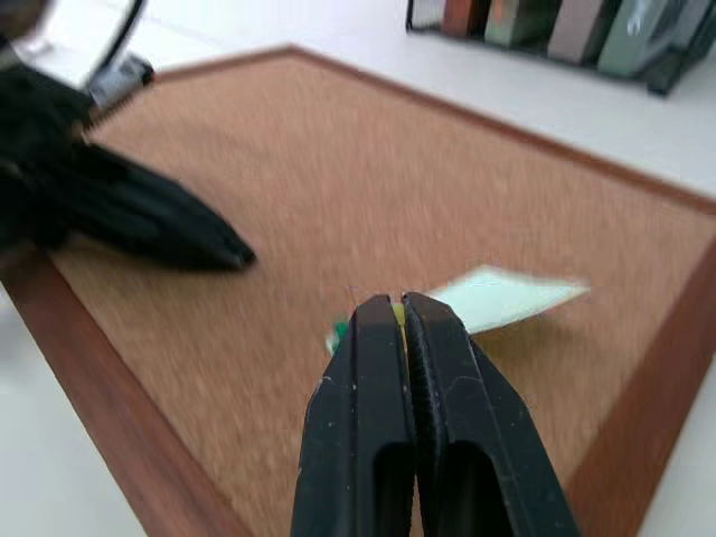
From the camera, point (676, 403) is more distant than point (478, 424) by 7.5 centimetres.
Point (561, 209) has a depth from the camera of 22.0 centimetres.
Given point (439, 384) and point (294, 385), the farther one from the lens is point (294, 385).
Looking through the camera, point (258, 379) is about 13.7 centimetres away.
